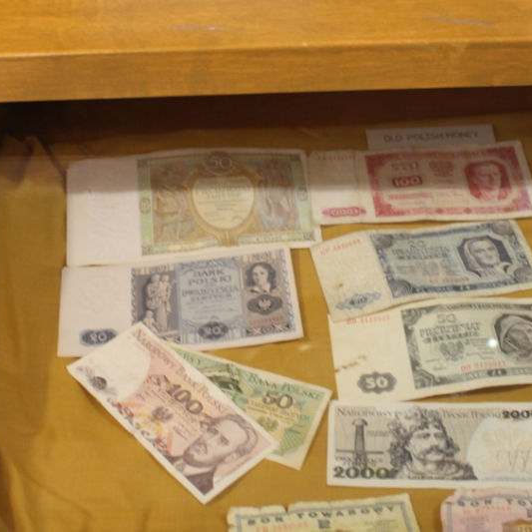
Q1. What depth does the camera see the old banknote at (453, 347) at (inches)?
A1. Estimated at 29.3 inches.

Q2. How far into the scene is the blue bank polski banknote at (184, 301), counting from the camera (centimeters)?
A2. Estimated at 76.0 centimeters.

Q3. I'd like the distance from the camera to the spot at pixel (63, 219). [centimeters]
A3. Approximately 78.8 centimeters.

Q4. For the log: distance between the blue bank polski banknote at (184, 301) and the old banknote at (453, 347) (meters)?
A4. roughly 0.181 meters

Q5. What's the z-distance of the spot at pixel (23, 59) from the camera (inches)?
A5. 25.9 inches or so.

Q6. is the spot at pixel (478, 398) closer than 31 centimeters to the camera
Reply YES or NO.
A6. NO

